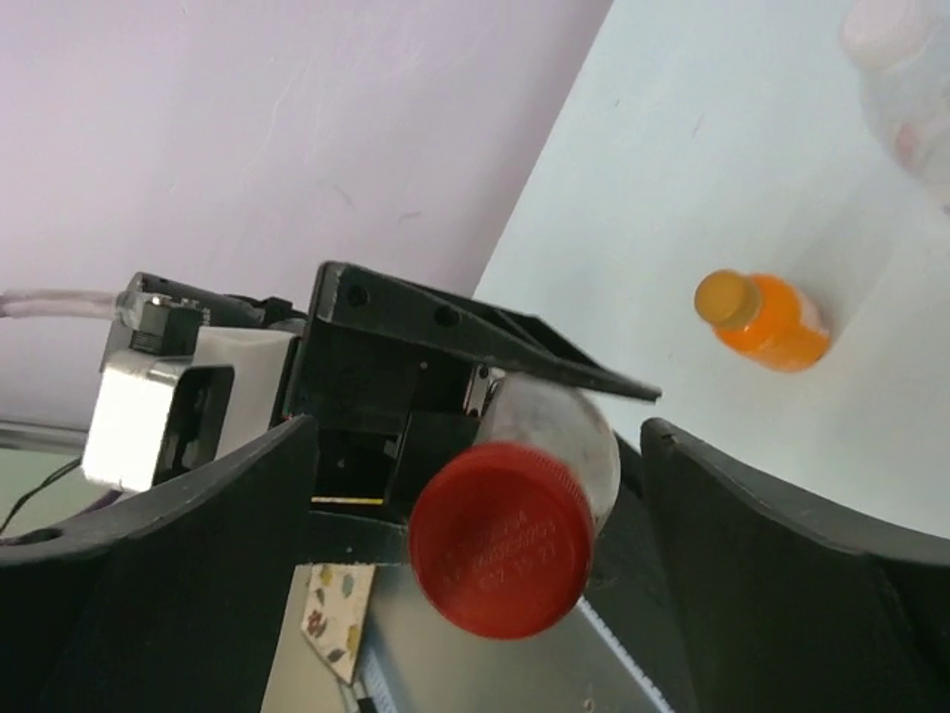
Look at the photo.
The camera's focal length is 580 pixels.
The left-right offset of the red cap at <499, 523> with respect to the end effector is 5 millimeters to the right.
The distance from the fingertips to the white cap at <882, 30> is 260 millimeters.
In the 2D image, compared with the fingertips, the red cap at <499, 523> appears lower.
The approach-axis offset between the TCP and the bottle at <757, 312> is 197 millimeters.
